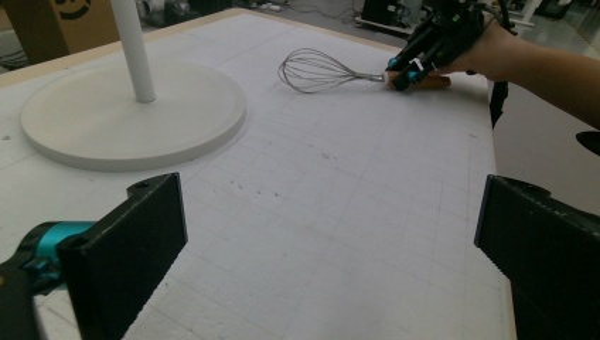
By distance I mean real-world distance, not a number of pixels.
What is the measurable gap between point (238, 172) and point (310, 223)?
0.08 meters

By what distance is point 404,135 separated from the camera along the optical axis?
0.35 metres

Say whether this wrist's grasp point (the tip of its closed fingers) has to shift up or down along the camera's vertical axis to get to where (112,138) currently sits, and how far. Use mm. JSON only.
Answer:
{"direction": "up", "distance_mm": 35}

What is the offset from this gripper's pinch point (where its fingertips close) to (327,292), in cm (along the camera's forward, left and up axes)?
(7.9, -0.8, -6.9)

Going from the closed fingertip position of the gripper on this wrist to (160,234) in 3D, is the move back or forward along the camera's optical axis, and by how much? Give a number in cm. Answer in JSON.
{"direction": "back", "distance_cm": 3.4}

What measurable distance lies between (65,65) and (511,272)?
1.587 ft

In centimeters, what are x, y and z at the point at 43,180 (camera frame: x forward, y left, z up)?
(23.1, 19.5, -0.8)

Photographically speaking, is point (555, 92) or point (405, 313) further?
point (555, 92)

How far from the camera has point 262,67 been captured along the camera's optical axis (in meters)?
0.45

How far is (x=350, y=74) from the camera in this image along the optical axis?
1.541 feet

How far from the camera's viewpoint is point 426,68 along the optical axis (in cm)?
41.3

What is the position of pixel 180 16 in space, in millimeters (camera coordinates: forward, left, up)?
(2109, 828, 1063)

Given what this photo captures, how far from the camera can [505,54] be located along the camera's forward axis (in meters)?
0.40

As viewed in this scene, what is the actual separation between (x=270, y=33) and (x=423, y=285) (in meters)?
0.52

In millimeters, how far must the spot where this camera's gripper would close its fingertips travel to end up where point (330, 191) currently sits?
151

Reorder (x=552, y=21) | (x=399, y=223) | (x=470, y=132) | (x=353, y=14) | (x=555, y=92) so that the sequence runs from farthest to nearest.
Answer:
(x=552, y=21) > (x=353, y=14) > (x=555, y=92) > (x=470, y=132) > (x=399, y=223)

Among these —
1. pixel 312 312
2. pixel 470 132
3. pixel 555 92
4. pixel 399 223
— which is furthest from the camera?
pixel 555 92

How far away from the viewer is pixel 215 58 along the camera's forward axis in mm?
453

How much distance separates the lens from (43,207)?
21.2cm

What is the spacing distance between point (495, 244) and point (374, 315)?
0.12 meters

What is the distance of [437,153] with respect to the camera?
33.4cm

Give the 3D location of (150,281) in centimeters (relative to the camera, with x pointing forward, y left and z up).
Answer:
(7.5, 3.7, -2.7)

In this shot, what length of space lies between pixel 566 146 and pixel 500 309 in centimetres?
222.3

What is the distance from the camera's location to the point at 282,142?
0.31 m

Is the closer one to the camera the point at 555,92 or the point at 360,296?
the point at 360,296

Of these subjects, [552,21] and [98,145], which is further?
[552,21]

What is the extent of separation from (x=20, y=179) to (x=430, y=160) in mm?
359
